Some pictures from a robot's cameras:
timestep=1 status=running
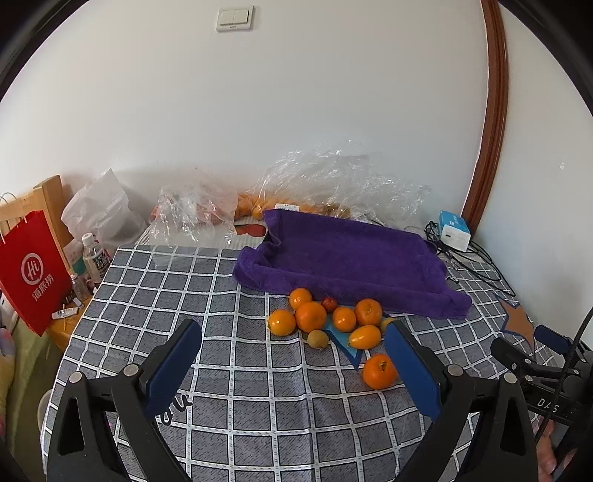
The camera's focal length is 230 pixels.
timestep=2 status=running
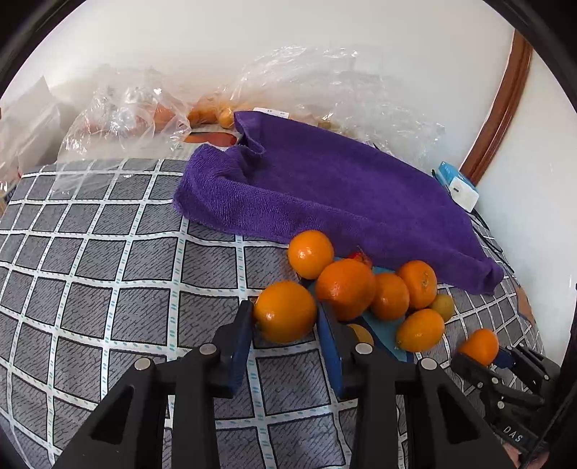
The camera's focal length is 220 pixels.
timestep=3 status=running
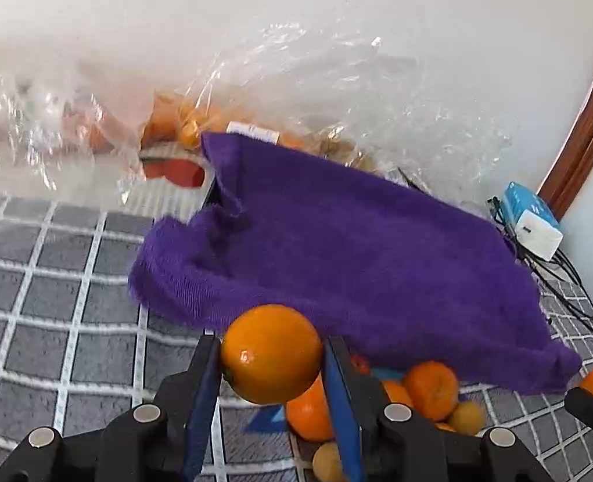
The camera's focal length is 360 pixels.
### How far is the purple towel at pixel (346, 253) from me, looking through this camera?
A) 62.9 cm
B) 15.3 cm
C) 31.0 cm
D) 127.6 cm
C

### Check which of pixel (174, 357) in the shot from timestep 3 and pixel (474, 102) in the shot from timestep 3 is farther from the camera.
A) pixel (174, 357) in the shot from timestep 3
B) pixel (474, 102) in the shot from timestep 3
B

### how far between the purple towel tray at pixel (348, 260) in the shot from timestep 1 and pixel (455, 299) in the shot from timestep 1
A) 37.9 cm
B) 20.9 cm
B

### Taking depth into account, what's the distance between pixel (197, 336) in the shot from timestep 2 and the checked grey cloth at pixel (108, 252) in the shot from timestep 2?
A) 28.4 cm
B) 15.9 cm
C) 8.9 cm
C

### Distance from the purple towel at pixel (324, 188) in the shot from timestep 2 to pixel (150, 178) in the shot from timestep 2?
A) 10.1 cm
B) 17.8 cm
B

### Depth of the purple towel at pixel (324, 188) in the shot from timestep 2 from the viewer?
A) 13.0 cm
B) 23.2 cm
B

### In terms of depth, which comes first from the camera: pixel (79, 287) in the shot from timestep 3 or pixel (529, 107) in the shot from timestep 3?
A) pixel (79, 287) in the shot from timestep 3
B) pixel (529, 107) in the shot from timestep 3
A

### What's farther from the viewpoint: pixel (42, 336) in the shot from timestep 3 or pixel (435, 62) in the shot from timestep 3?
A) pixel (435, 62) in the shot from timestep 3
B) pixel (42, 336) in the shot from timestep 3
A

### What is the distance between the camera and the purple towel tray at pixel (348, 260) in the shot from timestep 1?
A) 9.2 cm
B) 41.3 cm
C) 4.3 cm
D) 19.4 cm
B

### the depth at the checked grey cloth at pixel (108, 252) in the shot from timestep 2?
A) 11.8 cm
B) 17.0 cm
A

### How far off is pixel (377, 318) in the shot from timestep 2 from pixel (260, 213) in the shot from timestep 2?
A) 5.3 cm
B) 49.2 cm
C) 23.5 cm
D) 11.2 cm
D

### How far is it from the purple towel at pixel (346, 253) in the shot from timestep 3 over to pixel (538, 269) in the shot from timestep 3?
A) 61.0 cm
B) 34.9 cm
B

